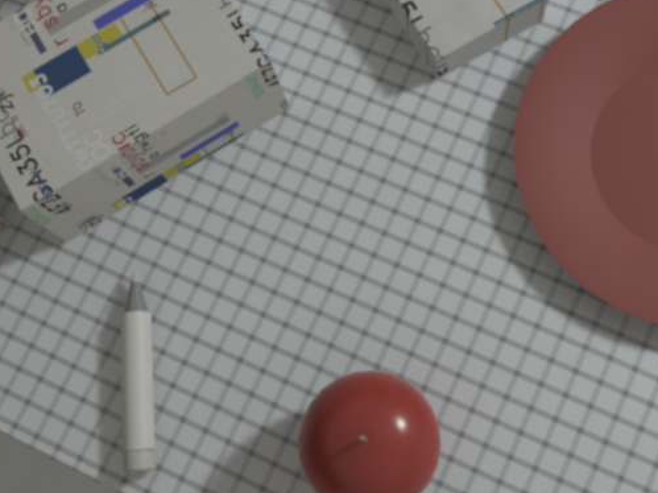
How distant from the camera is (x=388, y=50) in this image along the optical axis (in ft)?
1.833

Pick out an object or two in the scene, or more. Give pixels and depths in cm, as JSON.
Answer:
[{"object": "box", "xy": [114, 85], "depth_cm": 50.3}]

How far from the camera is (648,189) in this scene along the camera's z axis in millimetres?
514

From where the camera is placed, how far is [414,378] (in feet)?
1.665

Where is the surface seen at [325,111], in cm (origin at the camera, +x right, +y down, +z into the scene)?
(-0.2, -8.0, 55.4)

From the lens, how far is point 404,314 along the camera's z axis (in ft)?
1.697

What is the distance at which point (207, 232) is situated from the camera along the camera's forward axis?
543 mm

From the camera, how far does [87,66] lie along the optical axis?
507 mm

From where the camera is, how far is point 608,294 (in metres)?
0.491

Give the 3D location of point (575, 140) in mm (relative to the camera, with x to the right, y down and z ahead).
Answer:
(140, -60, 523)

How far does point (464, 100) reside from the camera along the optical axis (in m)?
0.545
